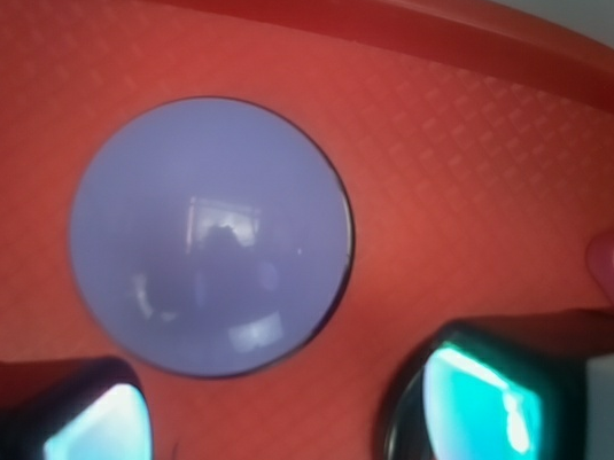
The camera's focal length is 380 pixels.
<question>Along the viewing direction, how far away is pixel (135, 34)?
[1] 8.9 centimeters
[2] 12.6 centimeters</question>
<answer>[2]</answer>
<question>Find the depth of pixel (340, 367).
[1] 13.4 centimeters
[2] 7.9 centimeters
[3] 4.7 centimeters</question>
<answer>[1]</answer>
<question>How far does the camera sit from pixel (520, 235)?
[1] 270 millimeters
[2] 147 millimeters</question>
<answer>[2]</answer>
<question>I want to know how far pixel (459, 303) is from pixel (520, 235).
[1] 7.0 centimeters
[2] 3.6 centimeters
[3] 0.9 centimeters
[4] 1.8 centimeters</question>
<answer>[2]</answer>
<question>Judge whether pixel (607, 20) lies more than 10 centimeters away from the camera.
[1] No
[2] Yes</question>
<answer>[2]</answer>
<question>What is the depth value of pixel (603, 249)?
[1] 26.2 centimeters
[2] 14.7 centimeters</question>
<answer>[2]</answer>
